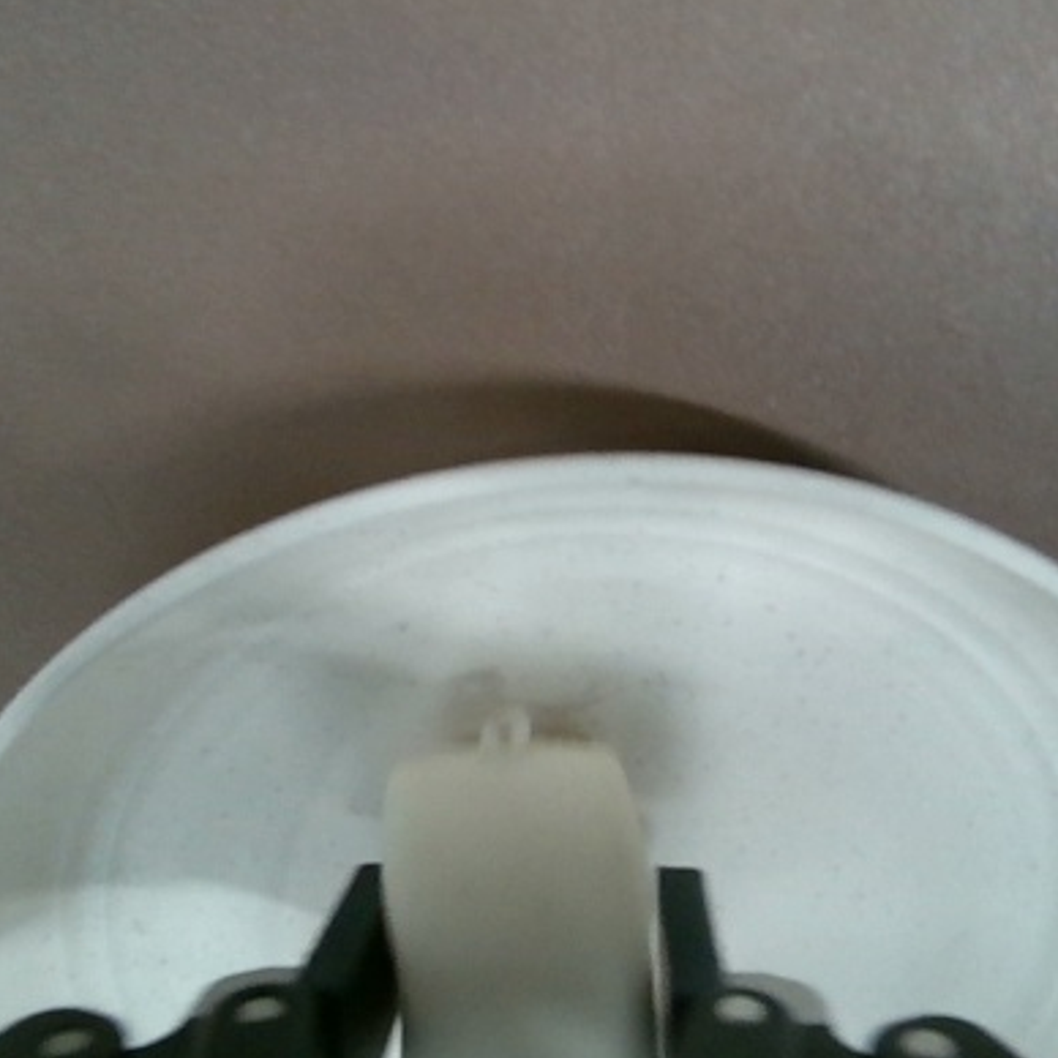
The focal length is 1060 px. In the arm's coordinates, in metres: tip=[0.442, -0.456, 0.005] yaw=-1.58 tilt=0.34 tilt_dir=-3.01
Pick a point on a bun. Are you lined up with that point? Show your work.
Bun: pixel (519, 953)
Going straight down, the gripper lands at: (525, 967)
Gap right in the picture ≈ 0.000 m
Gap up in the picture ≈ 0.027 m
Picture right, in the arm's axes = (cos(yaw), sin(yaw)) = (cos(-1.58), sin(-1.58)) = (-0.009, -1.000)
Picture up, in the arm's axes = (-sin(yaw), cos(yaw)) = (1.000, -0.009)
Move = gap right × picture right + gap up × picture up = 0.000 × (-0.009, -1.000) + 0.027 × (1.000, -0.009) = (0.027, 0.000) m
Goal = tip + move = (0.442, -0.456) + (0.027, 0.000) = (0.469, -0.456) m
Distance to move = √(0.027² + 0.000²) = 0.027 m
Lined up (within 0.02 m)? 0.027 ≥ 0.02, so no
